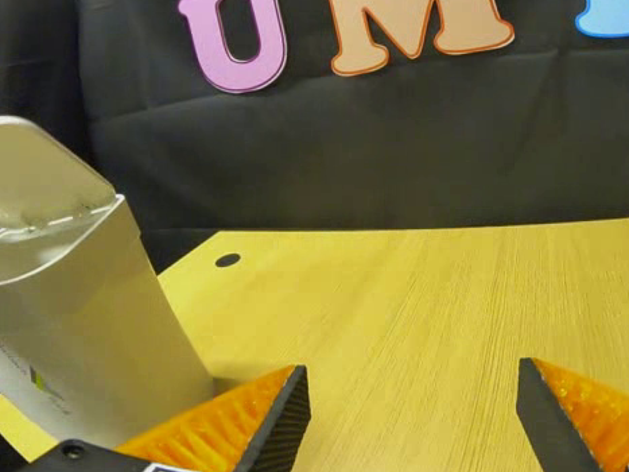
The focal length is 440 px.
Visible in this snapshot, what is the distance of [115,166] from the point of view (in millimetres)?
1184

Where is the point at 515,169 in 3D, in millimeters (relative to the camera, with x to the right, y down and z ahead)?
(346, -133, 705)

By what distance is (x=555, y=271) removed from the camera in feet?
1.744

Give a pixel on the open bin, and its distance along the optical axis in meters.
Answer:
(63, 336), 0.291 meters

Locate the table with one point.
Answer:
(488, 322)

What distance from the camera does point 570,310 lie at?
0.447 metres

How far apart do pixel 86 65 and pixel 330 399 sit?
1.260m

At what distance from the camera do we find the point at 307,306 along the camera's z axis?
61.6 centimetres

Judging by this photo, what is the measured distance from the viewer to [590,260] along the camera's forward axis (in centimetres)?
52.7

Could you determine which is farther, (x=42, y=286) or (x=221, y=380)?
(x=221, y=380)

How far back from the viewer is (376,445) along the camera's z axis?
35.2cm

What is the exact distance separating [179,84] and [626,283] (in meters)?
1.014

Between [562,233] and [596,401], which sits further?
[562,233]

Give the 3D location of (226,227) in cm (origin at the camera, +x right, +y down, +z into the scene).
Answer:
(-21.4, -2.4, 106.4)

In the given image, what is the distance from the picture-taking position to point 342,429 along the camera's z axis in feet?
1.253

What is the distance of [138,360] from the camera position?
0.349 m

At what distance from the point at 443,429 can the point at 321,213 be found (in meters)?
0.640

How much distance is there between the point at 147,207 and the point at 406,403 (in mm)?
991

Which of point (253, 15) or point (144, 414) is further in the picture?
point (253, 15)
